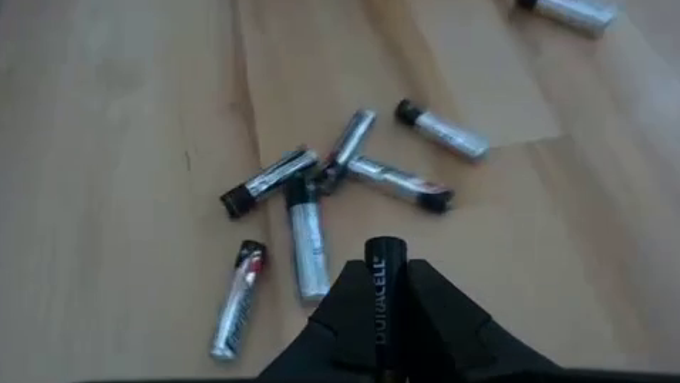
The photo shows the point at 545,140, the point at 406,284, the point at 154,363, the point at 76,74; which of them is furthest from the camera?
the point at 76,74

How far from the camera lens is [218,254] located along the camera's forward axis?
0.586ft

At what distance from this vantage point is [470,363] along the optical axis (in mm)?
61

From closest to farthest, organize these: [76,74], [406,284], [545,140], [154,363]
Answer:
1. [406,284]
2. [154,363]
3. [545,140]
4. [76,74]

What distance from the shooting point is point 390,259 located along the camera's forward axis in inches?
3.89

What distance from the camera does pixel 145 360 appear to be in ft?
0.52

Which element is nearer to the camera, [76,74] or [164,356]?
[164,356]

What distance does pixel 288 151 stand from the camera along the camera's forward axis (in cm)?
20.5

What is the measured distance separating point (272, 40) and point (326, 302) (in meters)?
0.19

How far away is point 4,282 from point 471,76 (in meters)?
0.22

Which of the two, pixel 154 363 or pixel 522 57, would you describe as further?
pixel 522 57

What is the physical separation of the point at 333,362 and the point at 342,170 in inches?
5.32

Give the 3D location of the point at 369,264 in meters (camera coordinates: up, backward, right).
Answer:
(-0.016, -0.100, 0.006)

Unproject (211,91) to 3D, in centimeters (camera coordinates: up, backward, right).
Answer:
(4.8, -22.5, -6.2)

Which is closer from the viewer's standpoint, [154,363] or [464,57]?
[154,363]

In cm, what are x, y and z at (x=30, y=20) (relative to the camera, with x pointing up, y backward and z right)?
(9.5, -25.5, -17.2)

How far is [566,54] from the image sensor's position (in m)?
0.24

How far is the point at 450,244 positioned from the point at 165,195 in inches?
4.63

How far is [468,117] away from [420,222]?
0.06 m

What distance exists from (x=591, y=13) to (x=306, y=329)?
0.794 ft

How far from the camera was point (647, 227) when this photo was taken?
0.18m

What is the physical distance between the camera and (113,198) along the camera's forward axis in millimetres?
193

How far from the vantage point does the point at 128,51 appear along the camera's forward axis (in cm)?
24.1
